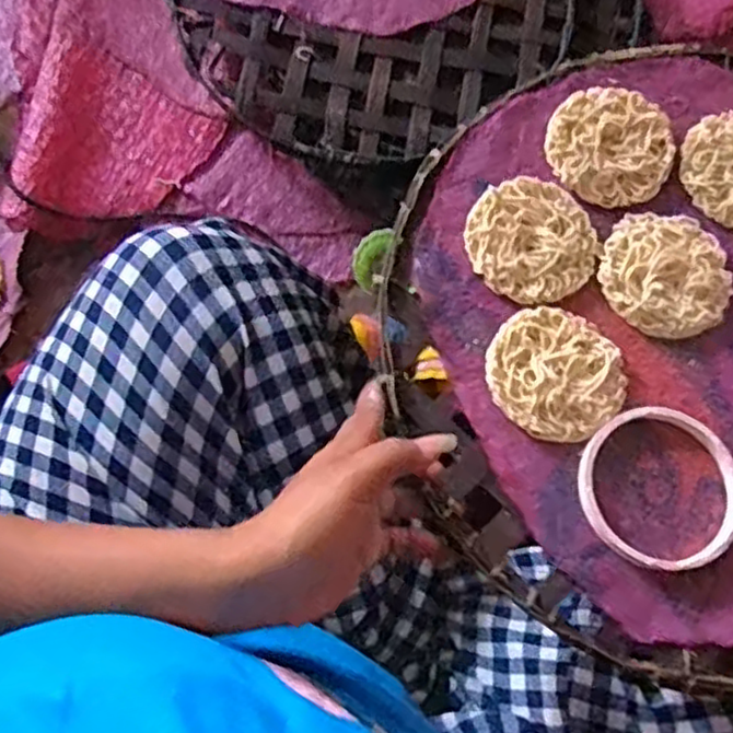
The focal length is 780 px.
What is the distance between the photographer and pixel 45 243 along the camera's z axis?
2.194 ft

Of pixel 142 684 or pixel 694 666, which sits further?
pixel 694 666

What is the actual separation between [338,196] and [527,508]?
37.4 cm

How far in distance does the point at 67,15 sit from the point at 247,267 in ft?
1.377

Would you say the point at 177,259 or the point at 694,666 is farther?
the point at 177,259

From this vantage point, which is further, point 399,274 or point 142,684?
point 399,274

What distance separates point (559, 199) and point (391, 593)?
0.884 ft

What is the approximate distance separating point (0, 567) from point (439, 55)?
0.552 m

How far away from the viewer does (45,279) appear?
66.9 cm

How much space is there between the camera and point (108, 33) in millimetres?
726

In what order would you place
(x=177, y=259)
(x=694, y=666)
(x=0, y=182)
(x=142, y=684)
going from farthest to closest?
1. (x=0, y=182)
2. (x=177, y=259)
3. (x=694, y=666)
4. (x=142, y=684)

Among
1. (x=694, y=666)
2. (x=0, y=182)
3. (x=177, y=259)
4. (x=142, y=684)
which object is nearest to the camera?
(x=142, y=684)

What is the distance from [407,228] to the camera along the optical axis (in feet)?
1.517

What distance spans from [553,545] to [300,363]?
0.182 metres

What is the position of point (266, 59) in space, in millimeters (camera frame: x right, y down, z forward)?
(-87, -268, 683)

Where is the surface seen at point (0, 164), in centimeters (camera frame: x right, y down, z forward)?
(-32.4, -17.9, 69.7)

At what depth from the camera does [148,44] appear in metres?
0.726

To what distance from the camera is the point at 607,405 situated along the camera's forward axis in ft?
1.428

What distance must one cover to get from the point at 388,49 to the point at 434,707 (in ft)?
1.760

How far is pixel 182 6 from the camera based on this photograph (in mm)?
692

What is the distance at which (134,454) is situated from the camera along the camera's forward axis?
0.443 meters

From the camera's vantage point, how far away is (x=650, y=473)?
1.434ft

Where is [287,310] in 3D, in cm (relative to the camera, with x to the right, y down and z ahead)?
(-4.9, -3.5, 48.6)
